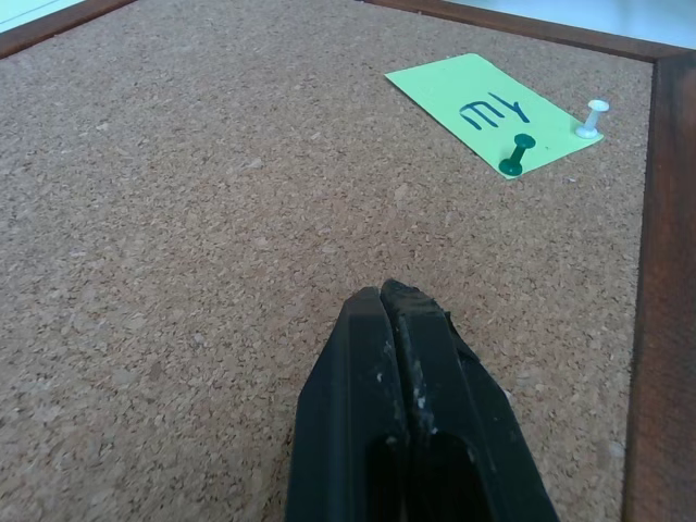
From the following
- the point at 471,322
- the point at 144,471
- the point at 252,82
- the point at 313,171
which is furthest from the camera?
the point at 252,82

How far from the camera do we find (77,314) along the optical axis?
104mm

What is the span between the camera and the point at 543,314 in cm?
10.6

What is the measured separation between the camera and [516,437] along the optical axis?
2.35 inches

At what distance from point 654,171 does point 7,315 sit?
196 mm

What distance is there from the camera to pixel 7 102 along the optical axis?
16.3 centimetres

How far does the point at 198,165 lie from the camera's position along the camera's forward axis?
140 mm

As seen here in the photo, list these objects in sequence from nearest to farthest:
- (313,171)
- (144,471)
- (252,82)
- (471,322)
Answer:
(144,471)
(471,322)
(313,171)
(252,82)

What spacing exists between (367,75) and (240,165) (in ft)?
0.251

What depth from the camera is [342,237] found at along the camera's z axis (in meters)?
0.121

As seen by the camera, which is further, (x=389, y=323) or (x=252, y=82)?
(x=252, y=82)

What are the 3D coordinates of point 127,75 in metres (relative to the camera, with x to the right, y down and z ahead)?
(-0.092, -0.079, 0.178)

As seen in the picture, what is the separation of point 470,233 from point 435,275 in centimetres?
2.0

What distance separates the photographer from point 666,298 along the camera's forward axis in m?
0.109

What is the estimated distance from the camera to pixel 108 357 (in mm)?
97

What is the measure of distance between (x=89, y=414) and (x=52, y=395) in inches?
0.41

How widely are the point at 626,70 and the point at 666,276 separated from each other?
128 millimetres

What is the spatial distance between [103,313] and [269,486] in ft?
0.193

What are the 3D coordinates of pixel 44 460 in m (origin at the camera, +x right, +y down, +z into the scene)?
(-0.060, 0.039, 0.083)

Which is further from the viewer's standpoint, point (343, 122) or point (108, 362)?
point (343, 122)

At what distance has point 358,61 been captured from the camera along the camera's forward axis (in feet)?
0.623

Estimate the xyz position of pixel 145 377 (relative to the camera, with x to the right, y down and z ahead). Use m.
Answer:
(-0.045, 0.025, 0.094)

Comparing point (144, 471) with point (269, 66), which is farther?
point (269, 66)
